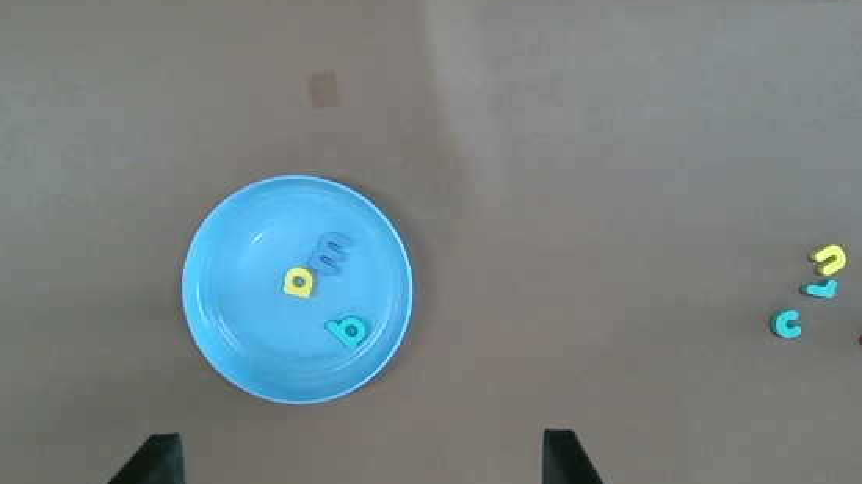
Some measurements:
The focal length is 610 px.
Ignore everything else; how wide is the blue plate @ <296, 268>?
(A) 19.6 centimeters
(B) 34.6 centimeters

A

